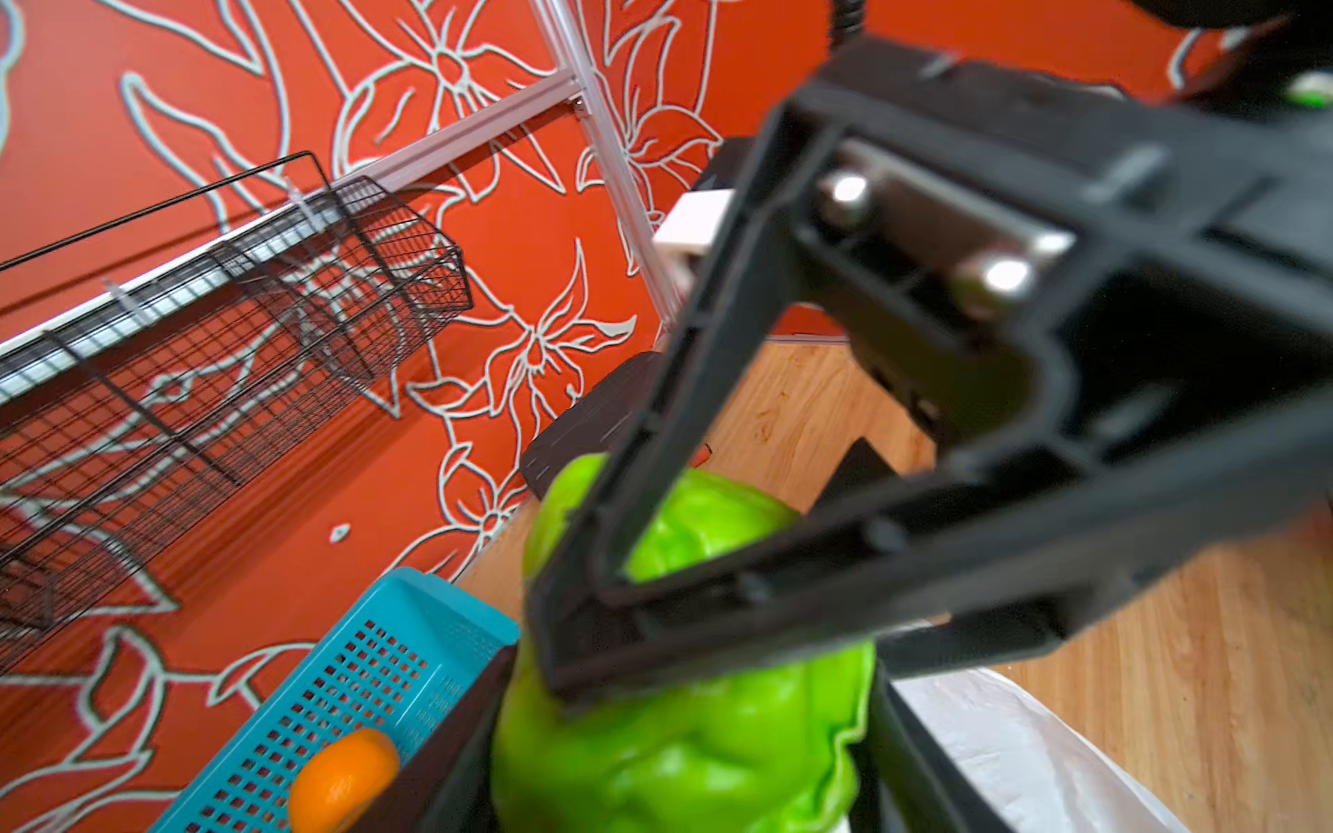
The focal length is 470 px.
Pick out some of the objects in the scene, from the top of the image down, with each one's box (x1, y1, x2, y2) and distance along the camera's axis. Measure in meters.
- blue plastic basket: [152, 568, 519, 833], 0.469 m
- white plastic bag: [894, 669, 1189, 833], 0.230 m
- orange fruit: [287, 728, 401, 833], 0.367 m

